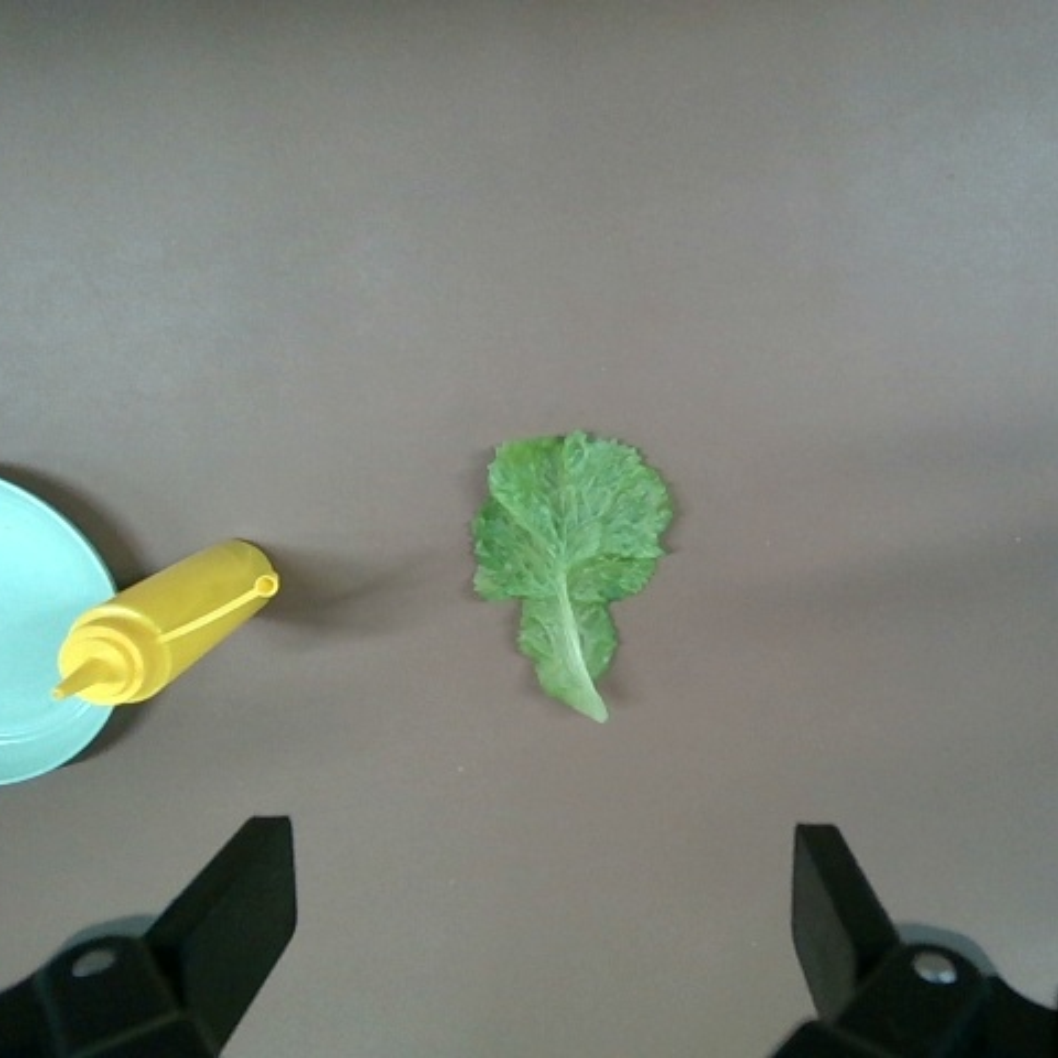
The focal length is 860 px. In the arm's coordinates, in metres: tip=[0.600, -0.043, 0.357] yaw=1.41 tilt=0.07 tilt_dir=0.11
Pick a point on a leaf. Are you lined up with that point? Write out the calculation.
Leaf: at (574, 516)
Spot straight below the gripper: (571, 528)
Offset right in the image: about 0.002 m
Offset up in the image: about 0.007 m
Image right, in the arm's axes = (cos(yaw), sin(yaw)) = (cos(1.41), sin(1.41)) = (0.160, 0.987)
Image up, in the arm's axes = (-sin(yaw), cos(yaw)) = (-0.987, 0.160)
Move = offset right * image right + offset up * image up = 0.002 * (0.160, 0.987) + 0.007 * (-0.987, 0.160) = (-0.007, 0.003) m
Goal = tip + move = (0.600, -0.043) + (-0.007, 0.003) = (0.593, -0.040) m
Distance to move = sqrt((-0.007)^2 + 0.003^2) = 0.008 m
Lined up (within 0.02 m)? 0.008 < 0.02, so yes
